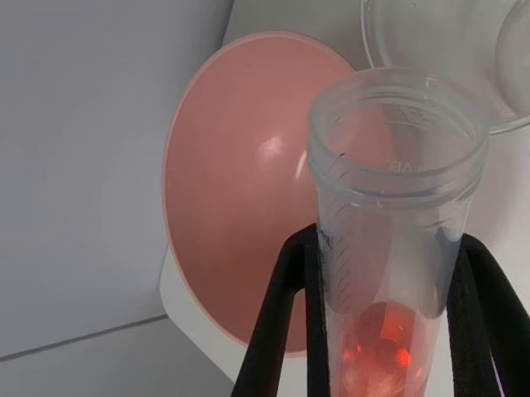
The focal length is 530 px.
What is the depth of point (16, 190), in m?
0.30
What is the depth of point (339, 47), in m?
0.30
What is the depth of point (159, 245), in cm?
40.6
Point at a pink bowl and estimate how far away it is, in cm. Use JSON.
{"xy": [237, 180], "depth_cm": 31.0}
